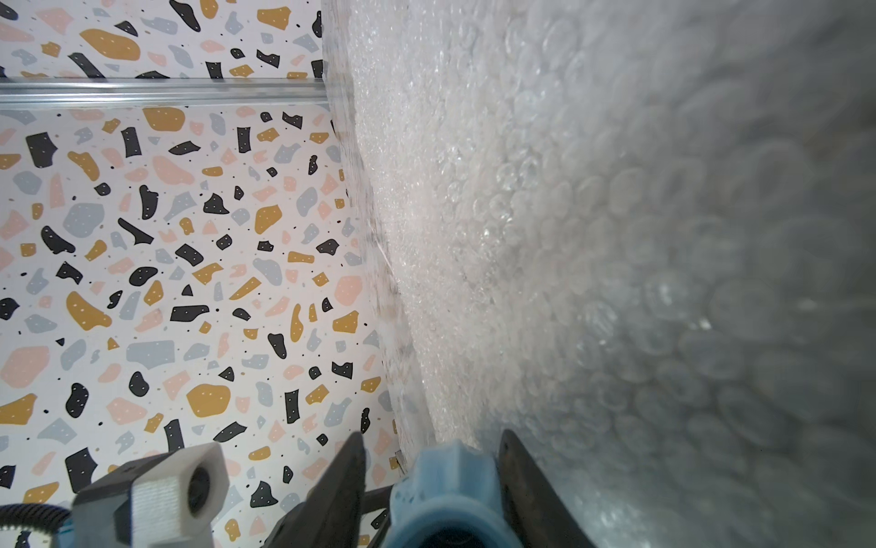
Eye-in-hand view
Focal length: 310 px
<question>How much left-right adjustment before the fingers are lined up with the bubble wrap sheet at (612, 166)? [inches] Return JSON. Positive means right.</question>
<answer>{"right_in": 1.7}</answer>
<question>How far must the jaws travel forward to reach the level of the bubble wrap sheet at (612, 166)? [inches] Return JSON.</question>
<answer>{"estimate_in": 0.6}</answer>
